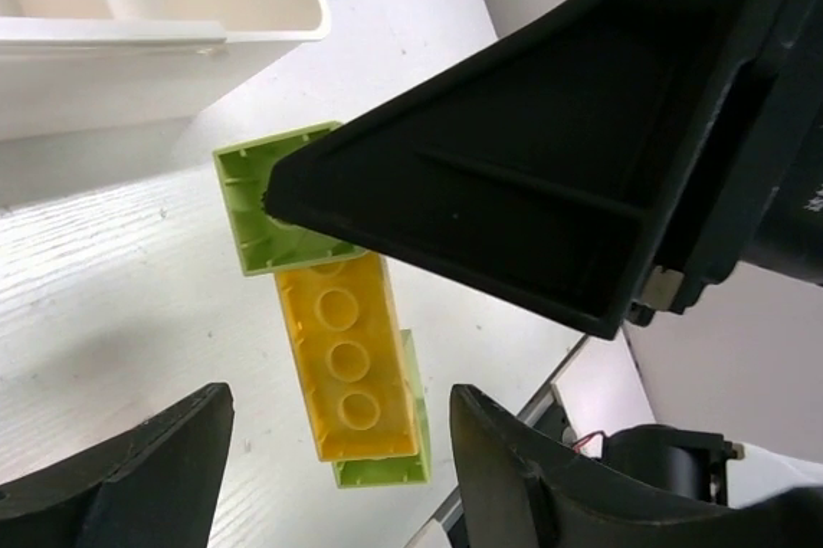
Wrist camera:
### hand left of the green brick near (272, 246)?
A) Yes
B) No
B

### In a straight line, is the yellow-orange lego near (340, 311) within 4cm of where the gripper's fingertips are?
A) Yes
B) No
A

